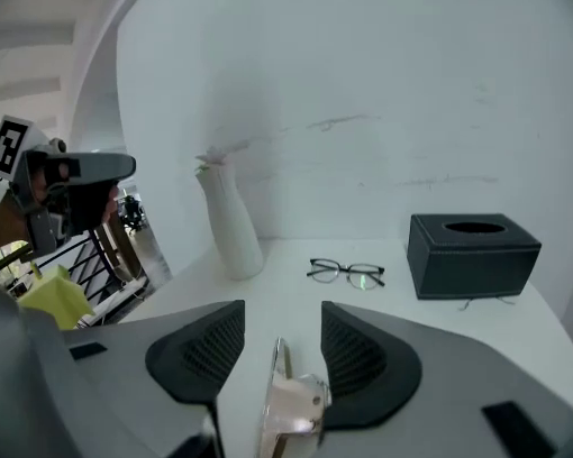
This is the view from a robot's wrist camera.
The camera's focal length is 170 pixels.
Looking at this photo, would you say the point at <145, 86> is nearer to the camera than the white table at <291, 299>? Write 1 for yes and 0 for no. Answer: 0
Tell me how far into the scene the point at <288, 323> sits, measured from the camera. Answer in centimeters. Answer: 24.4 cm
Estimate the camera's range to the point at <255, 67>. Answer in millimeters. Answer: 327 mm
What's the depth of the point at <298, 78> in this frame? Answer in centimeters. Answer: 31.1 cm
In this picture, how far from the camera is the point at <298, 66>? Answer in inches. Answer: 11.7 in
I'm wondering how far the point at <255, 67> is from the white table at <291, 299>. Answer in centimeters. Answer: 54.8 cm
